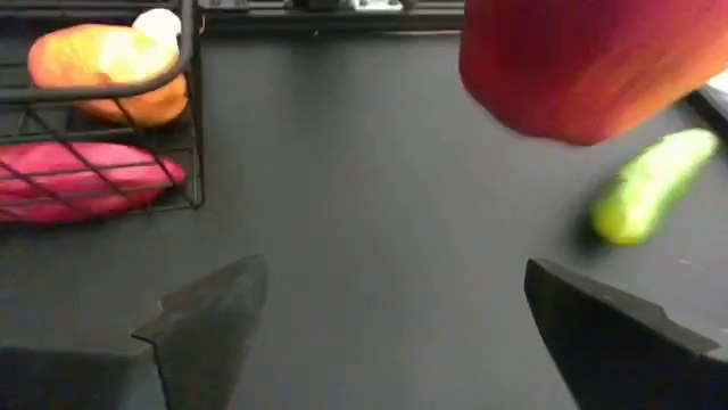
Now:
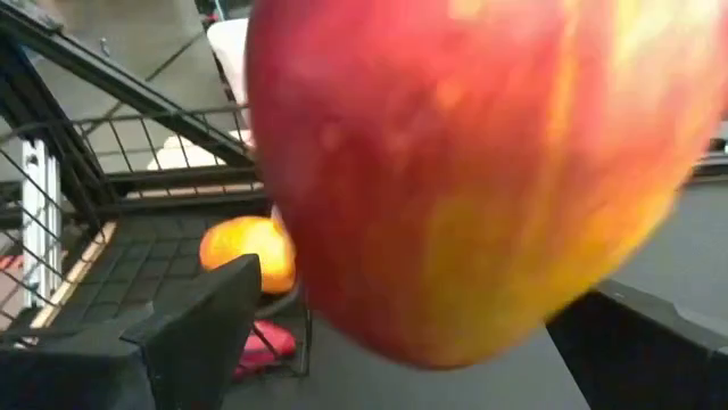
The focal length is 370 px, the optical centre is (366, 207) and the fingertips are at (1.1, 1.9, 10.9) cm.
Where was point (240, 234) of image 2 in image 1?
[90, 44]
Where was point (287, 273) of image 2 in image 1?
[165, 96]
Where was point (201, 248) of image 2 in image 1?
[31, 60]
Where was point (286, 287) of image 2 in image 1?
[166, 116]
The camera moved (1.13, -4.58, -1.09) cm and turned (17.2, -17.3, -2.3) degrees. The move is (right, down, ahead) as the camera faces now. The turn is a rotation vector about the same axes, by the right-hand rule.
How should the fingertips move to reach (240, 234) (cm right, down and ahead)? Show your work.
Same point in image 1: (90, 44)
Lens distortion: small
Without the rotation = (90, 44) rotated by (-17.2, 17.3, 2.3) degrees = (252, 172)
Shift in y = 172 - 234 = -62 px
Pixels from centre = 172 - 207 = -35 px
Depth = (focal length · move down - pixels from centre · move ahead) / shift = (370 · (-4.58) - (-35) · (-1.09)) / (-62) = (-1694.6 - 38.15) / (-62) = -1732.75 / (-62) = 27.9 cm
Right of the camera = (x - centre x) · depth / focal length = (240 - 366) · 27.9 / 370 = -9.5 cm
Down from the camera = (y - centre y) · depth / focal length = (234 - 207) · 27.9 / 370 = 2.0 cm
From the fingertips = (right, down, depth) - fingertips = (-9.5, 2.0, 27.9) - (1.1, 1.9, 10.9) = (-10.6, 0.1, 17.0) cm
If I closed now, would that point be between the fingertips? no
